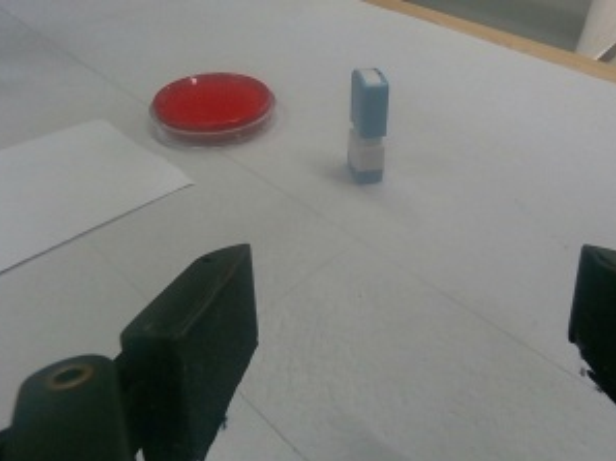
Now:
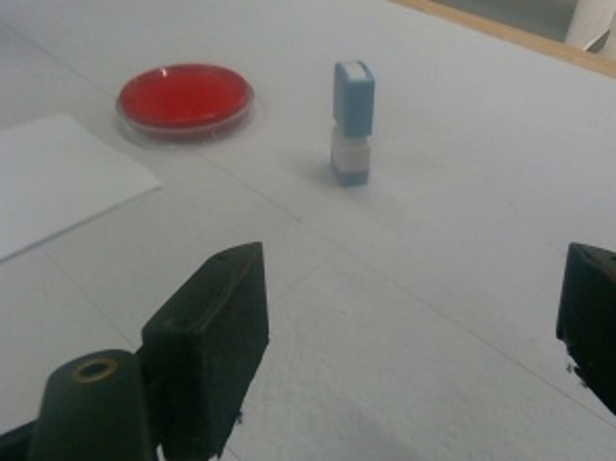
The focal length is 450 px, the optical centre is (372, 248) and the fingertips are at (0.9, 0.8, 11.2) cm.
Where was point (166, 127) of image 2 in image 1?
[195, 130]
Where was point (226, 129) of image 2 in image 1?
[250, 132]
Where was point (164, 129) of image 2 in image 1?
[193, 132]
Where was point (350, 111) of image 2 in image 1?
[365, 114]
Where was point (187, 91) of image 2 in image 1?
[214, 98]
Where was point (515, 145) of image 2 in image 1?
[524, 147]
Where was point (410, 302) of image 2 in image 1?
[421, 291]
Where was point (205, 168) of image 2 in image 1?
[231, 167]
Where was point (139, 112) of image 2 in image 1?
[170, 117]
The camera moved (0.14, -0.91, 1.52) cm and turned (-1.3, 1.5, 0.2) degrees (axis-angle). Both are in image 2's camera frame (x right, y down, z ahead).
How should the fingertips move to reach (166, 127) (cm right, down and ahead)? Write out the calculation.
In image 1: (195, 130)
Lens distortion: small
Corrected for the turn = (195, 130) rotated by (1.3, -1.5, -0.2) degrees = (180, 118)
Shift in x = 180 - 166 = 14 px
Pixels from centre = 180 - 372 = -192 px
Depth = (focal length × move right - pixels from centre × move ahead) / shift = (450 × 0.14 - (-192) × 1.52) / 14 = (63 - (-291.84)) / 14 = 354.84 / 14 = 25.3 cm
Right of the camera = (x - centre x) × depth / focal length = (166 - 372) × 25.3 / 450 = -11.6 cm
Down from the camera = (y - centre y) × depth / focal length = (127 - 248) × 25.3 / 450 = -6.8 cm
Offset = (right, down, depth) - fingertips = (-11.6, -6.8, 25.3) - (0.9, 0.8, 11.2) = (-12.5, -7.6, 14.1) cm
Between the fingers? no
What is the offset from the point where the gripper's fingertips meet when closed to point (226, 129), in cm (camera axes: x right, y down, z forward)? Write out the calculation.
In image 1: (250, 132)
Lens distortion: small
Corrected for the turn = (250, 132) rotated by (1.3, -1.5, -0.2) degrees = (236, 121)
Shift in x = 236 - 226 = 10 px
Pixels from centre = 236 - 372 = -136 px
Depth = (focal length × move right - pixels from centre × move ahead) / shift = (450 × 0.14 - (-136) × 1.52) / 10 = (63 - (-206.72)) / 10 = 269.72 / 10 = 27.0 cm
Right of the camera = (x - centre x) × depth / focal length = (226 - 372) × 27.0 / 450 = -8.8 cm
Down from the camera = (y - centre y) × depth / focal length = (129 - 248) × 27.0 / 450 = -7.1 cm
Offset = (right, down, depth) - fingertips = (-8.8, -7.1, 27.0) - (0.9, 0.8, 11.2) = (-9.7, -7.9, 15.8) cm
Between the fingers? no
